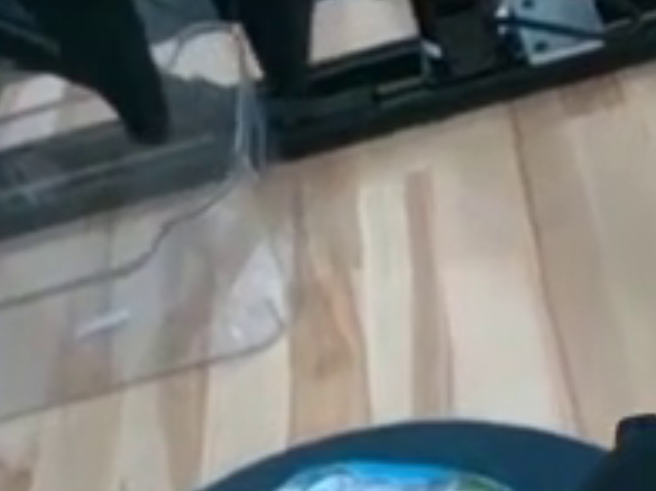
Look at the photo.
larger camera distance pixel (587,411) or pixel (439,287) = pixel (439,287)
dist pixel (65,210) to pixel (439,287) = 27.6 centimetres
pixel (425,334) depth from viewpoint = 57.6 centimetres
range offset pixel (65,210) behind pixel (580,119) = 10.1 centimetres
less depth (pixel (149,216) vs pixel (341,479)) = pixel (341,479)
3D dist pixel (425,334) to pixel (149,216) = 23.0 centimetres
